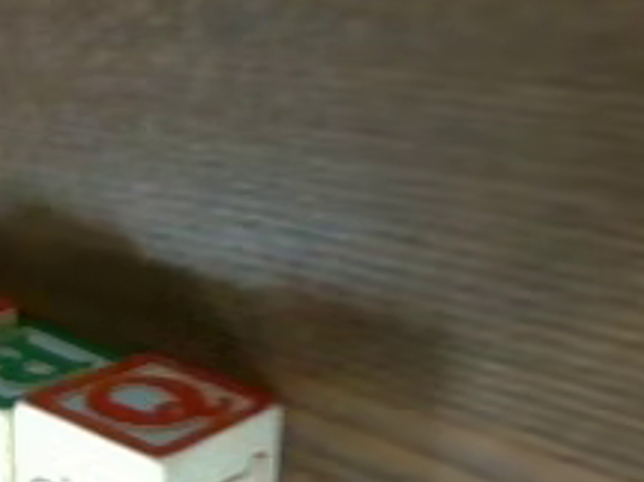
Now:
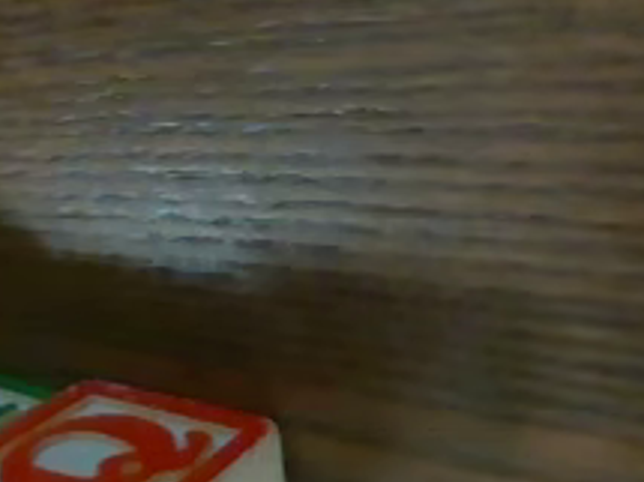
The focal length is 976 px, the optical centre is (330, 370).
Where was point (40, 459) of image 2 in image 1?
[115, 395]
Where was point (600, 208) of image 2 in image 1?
[510, 287]
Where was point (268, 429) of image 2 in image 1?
[273, 403]
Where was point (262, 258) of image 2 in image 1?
[289, 286]
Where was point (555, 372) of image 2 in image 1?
[469, 390]
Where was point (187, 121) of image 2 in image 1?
[257, 186]
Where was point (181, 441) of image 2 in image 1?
[212, 401]
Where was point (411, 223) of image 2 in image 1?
[393, 278]
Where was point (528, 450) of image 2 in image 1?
[446, 441]
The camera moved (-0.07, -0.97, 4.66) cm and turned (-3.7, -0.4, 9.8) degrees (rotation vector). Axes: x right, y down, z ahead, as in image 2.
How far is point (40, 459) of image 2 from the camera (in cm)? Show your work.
Match in image 1: (115, 395)
Lens distortion: small
Corrected for the turn = (115, 395) rotated by (3.7, 0.4, -9.8) degrees = (124, 368)
Shift in y = 368 - 459 = -91 px
Pixels from centre = 368 - 370 = -2 px
Depth = (focal length * move down - pixels from centre * move ahead) / shift = (976 * (-0.97) - (-2) * 4.66) / (-91) = (-946.72 - (-9.32)) / (-91) = -937.4 / (-91) = 10.3 cm
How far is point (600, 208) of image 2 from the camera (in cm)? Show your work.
Match in image 1: (510, 287)
Lens distortion: small
Corrected for the turn = (510, 287) rotated by (3.7, 0.4, -9.8) degrees = (496, 193)
Shift in x = 496 - 600 = -104 px
Pixels from centre = 496 - 330 = 166 px
Depth = (focal length * move right - pixels from centre * move ahead) / shift = (976 * (-0.07) - 166 * 4.66) / (-104) = (-68.32 - 773.56) / (-104) = -841.88 / (-104) = 8.1 cm
